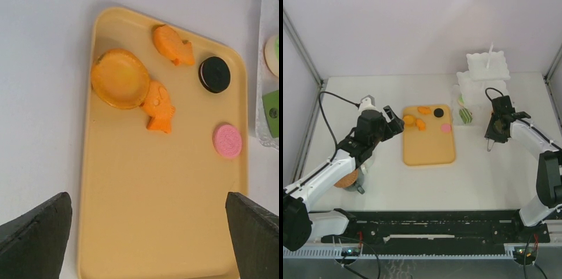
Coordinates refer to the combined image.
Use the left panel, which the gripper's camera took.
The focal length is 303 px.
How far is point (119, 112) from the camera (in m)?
0.33
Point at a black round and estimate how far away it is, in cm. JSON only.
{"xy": [214, 74], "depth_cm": 39.1}
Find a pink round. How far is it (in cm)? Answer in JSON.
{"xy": [227, 140], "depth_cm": 39.8}
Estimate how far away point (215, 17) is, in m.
0.42
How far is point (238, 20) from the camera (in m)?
0.44
